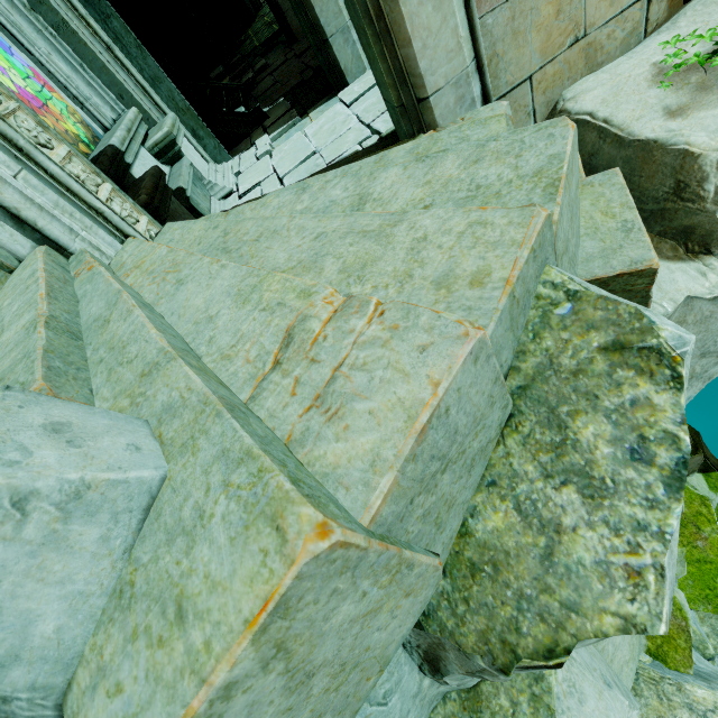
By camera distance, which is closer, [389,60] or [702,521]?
[389,60]

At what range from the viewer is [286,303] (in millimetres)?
1590

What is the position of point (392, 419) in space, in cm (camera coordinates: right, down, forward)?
(9, 17, 102)

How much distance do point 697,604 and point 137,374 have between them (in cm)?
861

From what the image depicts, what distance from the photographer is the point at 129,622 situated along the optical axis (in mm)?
796

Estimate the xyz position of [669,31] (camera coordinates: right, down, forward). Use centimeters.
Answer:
(267, -281, 309)

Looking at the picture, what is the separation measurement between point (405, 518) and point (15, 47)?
728cm

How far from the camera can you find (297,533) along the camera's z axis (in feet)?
2.34

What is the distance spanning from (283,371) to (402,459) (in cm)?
61

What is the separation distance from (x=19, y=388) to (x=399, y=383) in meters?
1.07

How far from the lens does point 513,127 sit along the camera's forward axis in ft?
8.43

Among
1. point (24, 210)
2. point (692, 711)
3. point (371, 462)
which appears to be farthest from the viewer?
point (692, 711)

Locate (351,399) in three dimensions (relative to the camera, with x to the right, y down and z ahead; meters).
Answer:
(-0.02, 0.13, 1.12)

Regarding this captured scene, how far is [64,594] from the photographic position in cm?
80

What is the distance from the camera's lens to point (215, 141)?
276 inches

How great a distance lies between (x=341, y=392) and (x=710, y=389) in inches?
675

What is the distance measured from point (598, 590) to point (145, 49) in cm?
860

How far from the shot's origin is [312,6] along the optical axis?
558cm

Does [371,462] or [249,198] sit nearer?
[371,462]

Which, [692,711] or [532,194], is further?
[692,711]

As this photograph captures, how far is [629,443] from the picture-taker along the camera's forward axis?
1239 mm

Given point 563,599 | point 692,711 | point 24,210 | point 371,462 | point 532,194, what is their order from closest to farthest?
point 371,462
point 563,599
point 532,194
point 24,210
point 692,711

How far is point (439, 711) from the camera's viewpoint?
6.46 feet
